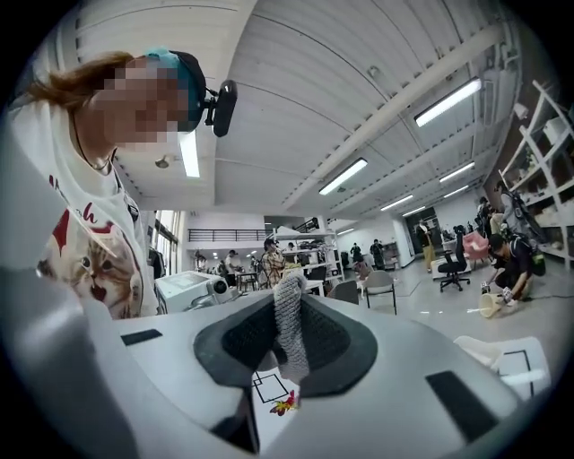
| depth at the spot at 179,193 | 2.62 m |
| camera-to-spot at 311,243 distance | 3.69 m |
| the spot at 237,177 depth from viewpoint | 2.61 m |
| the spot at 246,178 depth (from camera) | 2.69 m |
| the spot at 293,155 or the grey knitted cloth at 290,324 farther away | The spot at 293,155 |
